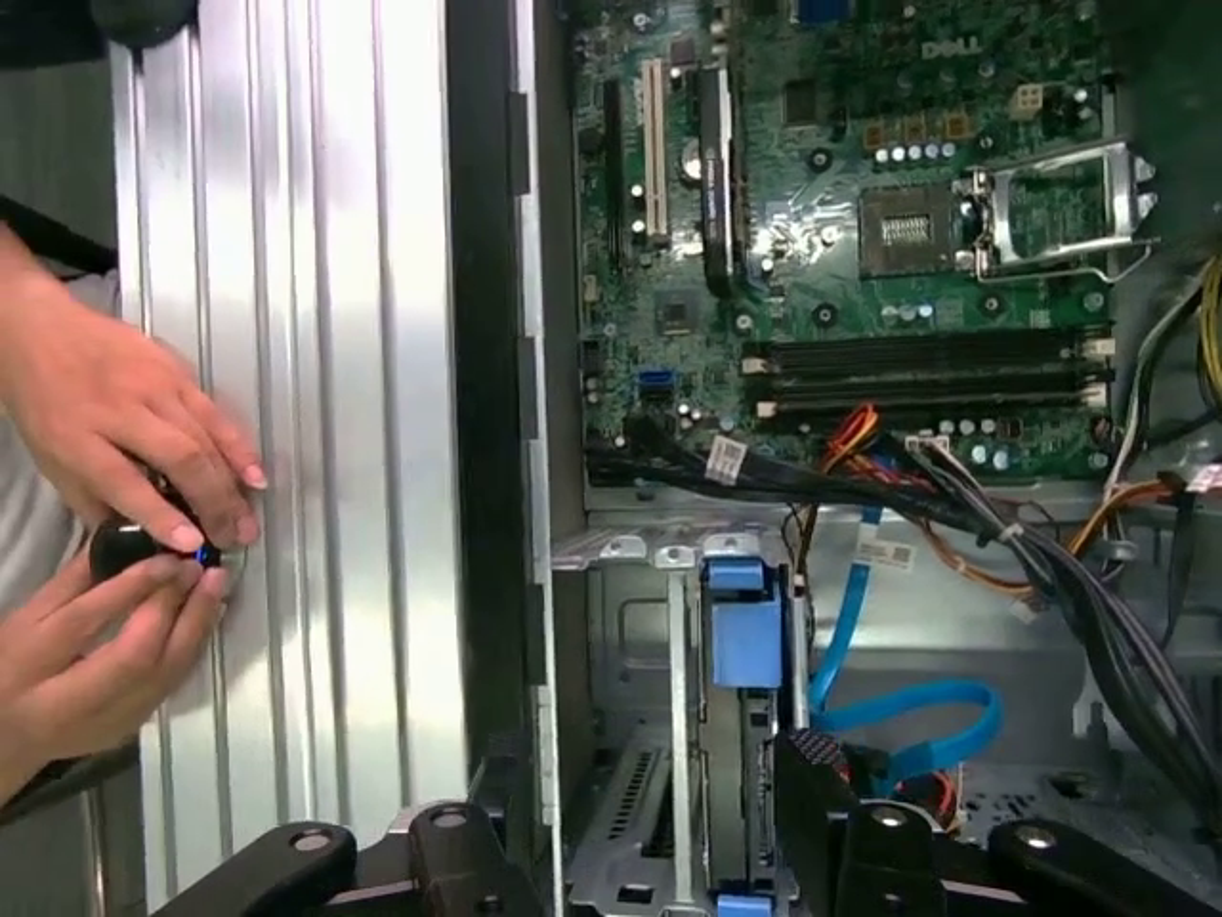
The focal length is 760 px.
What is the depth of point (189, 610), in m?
0.41
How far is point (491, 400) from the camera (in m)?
0.23
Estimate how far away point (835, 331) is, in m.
0.36
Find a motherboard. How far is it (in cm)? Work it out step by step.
Location: (850, 205)
Edges: (581, 240), (1135, 240)
Apparent size = 1135 - 581 = 554 px
Physical size ≈ 24.6 cm
Distance from the camera = focal length * physical size / apparent size = 760 * 24.6 / 554 = 33.7 cm
